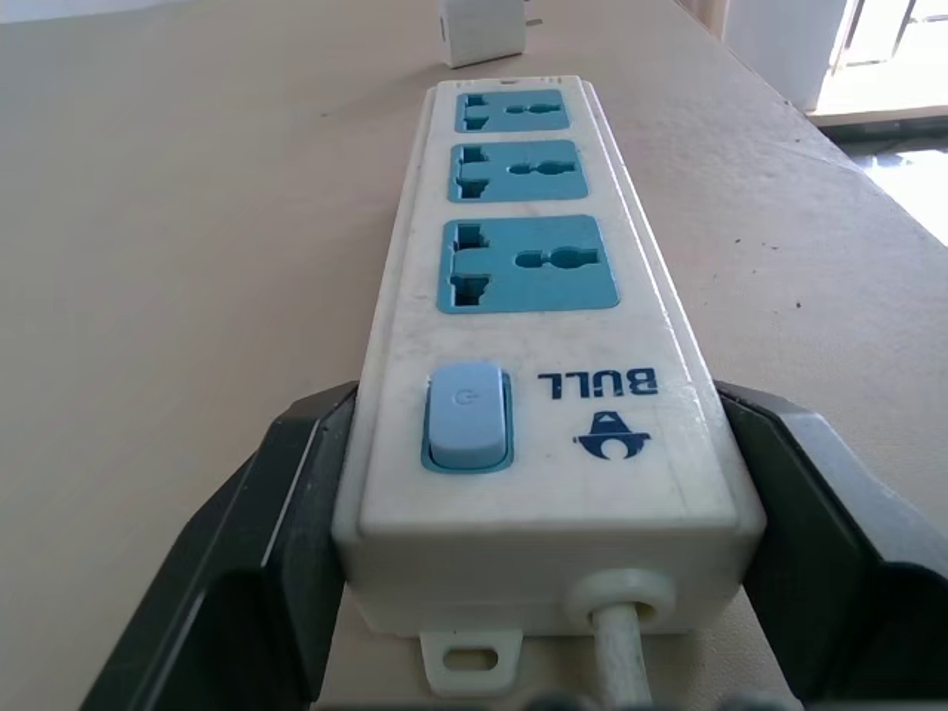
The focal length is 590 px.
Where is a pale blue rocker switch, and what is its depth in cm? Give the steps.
Position in the image: (470, 415)
Edge pixels: (425, 416), (508, 416)
Span in the image = 508 - 425 = 83 px
Actual span ≈ 1.2 cm
Depth = focal length · actual span / span in the image = 590 · 1.2 / 83 = 8.5 cm
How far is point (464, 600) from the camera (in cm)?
8.4
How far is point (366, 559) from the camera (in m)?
0.077
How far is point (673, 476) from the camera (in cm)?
7.6
